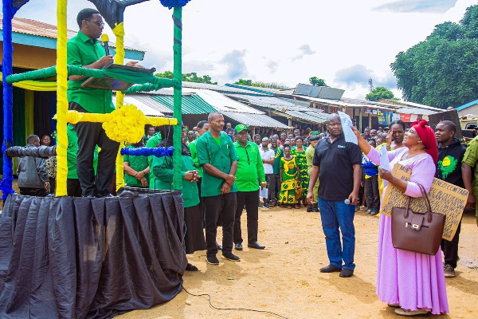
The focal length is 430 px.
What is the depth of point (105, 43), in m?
4.379
